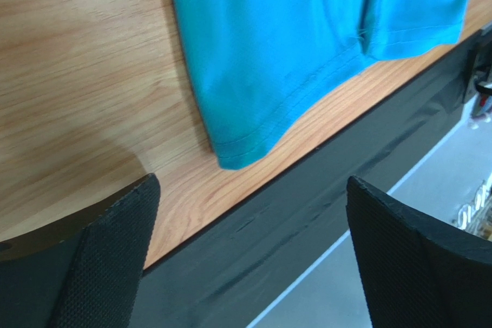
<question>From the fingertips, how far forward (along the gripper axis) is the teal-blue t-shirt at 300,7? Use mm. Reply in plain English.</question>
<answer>78 mm or so.</answer>
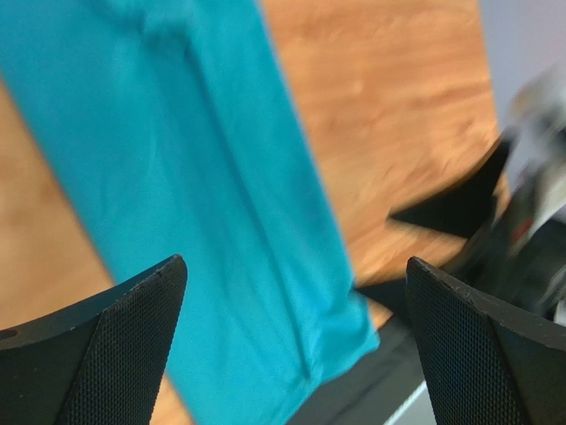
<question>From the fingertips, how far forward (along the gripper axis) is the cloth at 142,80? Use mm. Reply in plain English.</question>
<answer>199 mm or so.</answer>
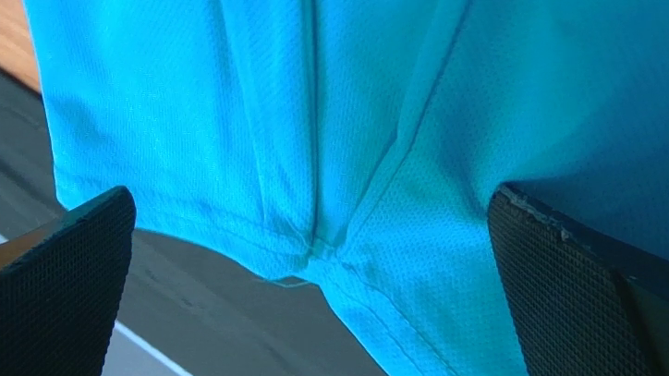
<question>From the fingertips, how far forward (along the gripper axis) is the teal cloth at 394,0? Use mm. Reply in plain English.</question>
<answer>23 mm or so.</answer>
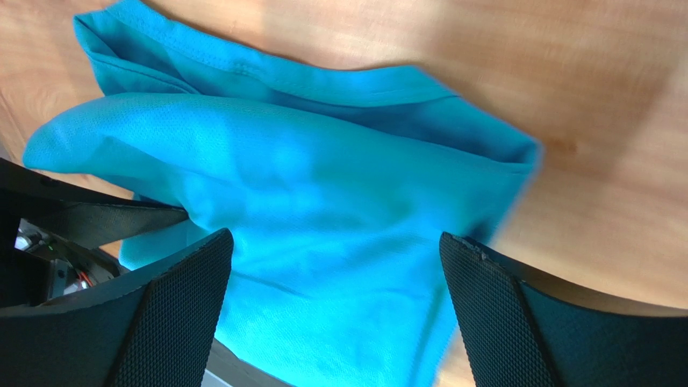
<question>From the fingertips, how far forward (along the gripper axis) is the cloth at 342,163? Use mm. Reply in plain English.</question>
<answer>17 mm or so.</answer>
